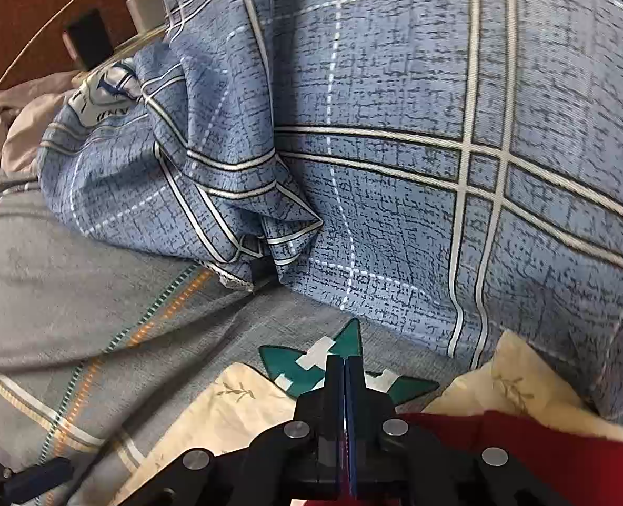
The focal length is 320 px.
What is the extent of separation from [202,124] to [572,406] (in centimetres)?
24.4

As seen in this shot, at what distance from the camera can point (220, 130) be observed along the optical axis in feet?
0.583

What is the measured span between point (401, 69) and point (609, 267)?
0.346ft

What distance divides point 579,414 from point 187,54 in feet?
1.027

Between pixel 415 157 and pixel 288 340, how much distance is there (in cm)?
13.7

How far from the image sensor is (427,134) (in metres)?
0.111

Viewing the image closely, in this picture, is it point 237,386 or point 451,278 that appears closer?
point 451,278

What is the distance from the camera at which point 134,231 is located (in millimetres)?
185

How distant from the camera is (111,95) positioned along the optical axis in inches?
7.73

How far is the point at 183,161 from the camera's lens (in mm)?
178

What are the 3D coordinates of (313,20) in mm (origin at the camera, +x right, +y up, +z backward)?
(-2, 119, -135)

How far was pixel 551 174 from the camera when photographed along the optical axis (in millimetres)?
79

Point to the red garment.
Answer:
[542, 476]

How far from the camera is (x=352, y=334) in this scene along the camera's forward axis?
0.194 metres

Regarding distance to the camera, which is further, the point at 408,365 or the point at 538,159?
the point at 408,365

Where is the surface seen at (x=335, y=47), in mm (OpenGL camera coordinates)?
(9, 99, -132)

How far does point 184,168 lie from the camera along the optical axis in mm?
174

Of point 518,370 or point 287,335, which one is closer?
point 518,370
